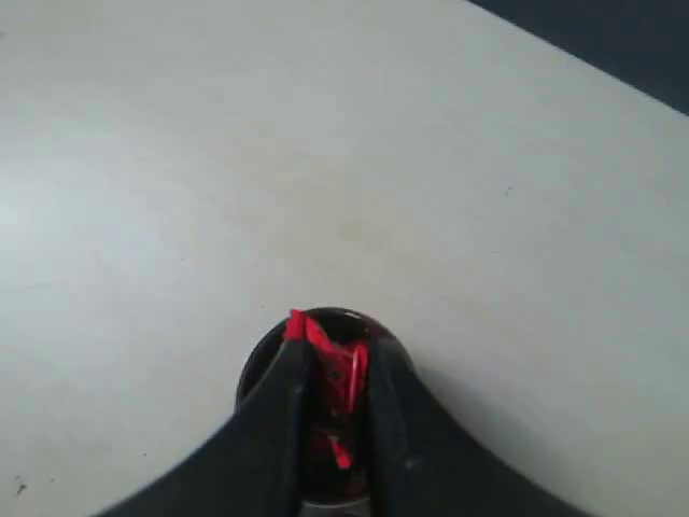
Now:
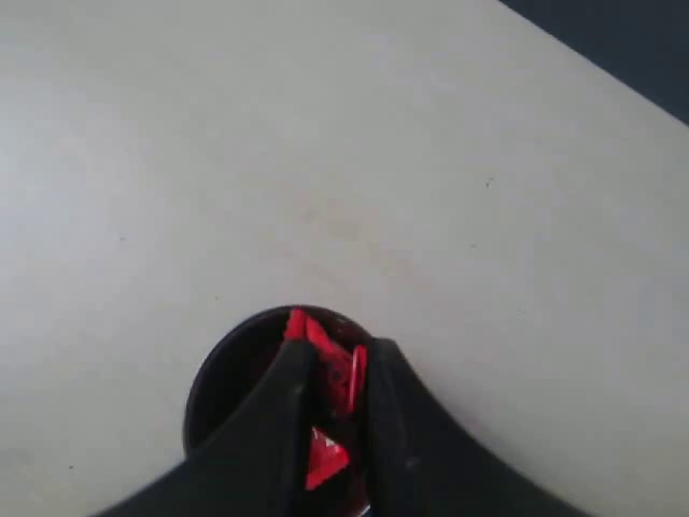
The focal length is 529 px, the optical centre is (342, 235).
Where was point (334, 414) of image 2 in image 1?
moved
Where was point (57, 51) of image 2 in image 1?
[124, 99]
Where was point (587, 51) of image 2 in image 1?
[602, 64]
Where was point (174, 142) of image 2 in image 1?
[224, 172]
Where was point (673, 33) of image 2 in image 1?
[684, 42]
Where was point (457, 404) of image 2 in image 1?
[484, 400]
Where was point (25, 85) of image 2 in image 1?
[99, 131]
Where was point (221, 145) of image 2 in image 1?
[264, 173]
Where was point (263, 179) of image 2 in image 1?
[301, 201]
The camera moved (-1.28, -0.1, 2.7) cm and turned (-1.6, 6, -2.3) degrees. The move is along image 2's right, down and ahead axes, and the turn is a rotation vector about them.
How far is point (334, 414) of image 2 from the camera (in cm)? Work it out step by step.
Match in image 1: it moved, so can't triangulate
Depth ≈ 11.5 cm
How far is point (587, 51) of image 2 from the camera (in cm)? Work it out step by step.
Match in image 1: (602, 64)
Lens distortion: small
Without the rotation = (602, 64) rotated by (1.6, -6, 2.3) degrees = (545, 65)
Parallax in x = 545 - 587 = -42 px
Pixels from centre = 545 - 342 = 203 px
Depth = (focal length · move right - pixels from centre · move ahead) / parallax = (529 · (-1.28) - 203 · 2.7) / (-42) = (-677.12 - 548.1) / (-42) = -1225.22 / (-42) = 29.2 cm
